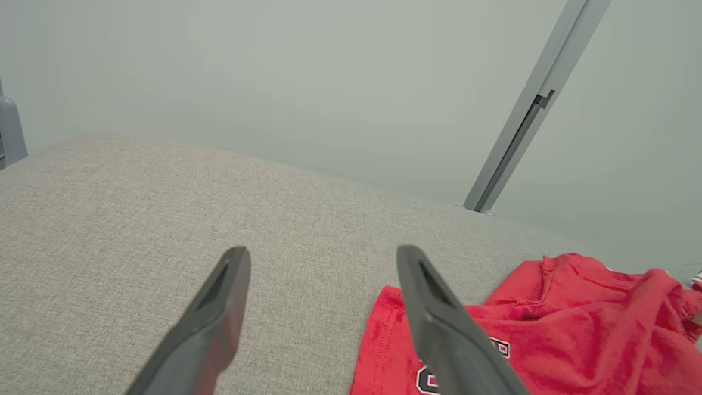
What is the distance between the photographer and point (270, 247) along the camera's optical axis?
309 millimetres

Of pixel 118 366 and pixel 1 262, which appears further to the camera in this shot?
pixel 1 262

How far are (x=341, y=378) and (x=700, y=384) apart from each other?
0.767 ft

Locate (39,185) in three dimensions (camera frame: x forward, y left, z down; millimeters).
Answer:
(322, 286, -13)

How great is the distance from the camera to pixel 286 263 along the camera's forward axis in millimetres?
295

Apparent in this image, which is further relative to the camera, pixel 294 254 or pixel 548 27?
pixel 548 27

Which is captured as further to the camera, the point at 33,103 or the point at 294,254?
the point at 33,103

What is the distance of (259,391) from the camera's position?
7.91 inches

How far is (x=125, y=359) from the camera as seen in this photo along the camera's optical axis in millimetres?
195

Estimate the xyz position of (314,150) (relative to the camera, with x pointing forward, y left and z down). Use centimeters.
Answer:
(76.1, 7.5, -9.4)

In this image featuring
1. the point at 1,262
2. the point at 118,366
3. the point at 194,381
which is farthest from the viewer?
the point at 1,262

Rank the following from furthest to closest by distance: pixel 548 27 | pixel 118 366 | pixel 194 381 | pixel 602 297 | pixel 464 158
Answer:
pixel 464 158
pixel 548 27
pixel 602 297
pixel 118 366
pixel 194 381

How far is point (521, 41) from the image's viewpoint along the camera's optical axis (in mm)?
668

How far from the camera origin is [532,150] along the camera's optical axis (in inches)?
30.21

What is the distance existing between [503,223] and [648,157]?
19.62 inches

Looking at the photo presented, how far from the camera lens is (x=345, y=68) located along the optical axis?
27.04 inches

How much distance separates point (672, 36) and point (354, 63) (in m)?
0.549

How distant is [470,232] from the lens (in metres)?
0.433

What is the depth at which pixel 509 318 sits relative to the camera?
0.272m

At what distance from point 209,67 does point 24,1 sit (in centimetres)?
33.6

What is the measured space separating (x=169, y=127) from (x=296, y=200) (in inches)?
18.79

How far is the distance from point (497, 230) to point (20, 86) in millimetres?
906

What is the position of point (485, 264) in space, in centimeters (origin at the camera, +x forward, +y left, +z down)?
(37.3, -13.4, 6.7)
